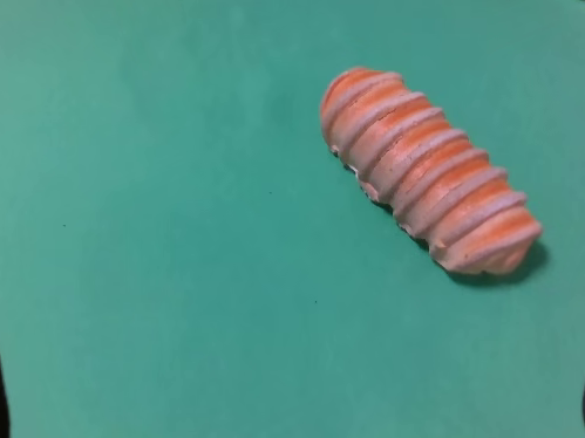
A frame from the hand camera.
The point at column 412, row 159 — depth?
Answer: 0.330 m
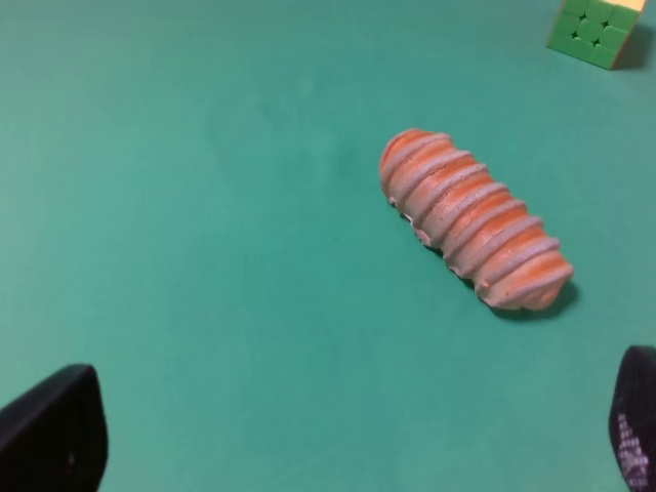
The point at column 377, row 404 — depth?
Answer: 0.313 m
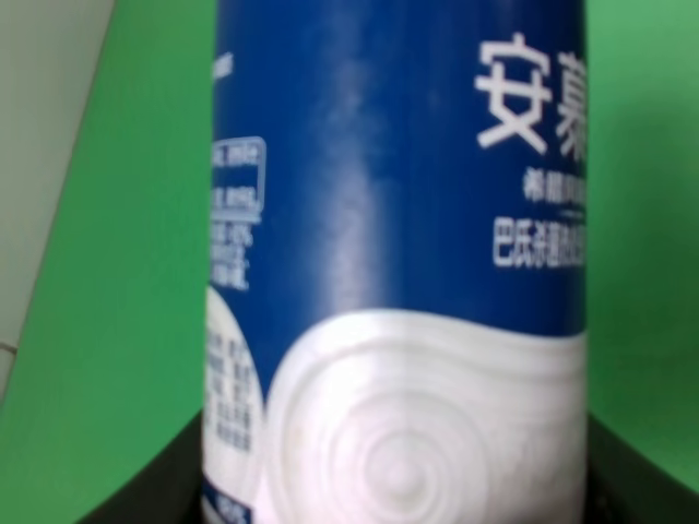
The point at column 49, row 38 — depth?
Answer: 0.519 m
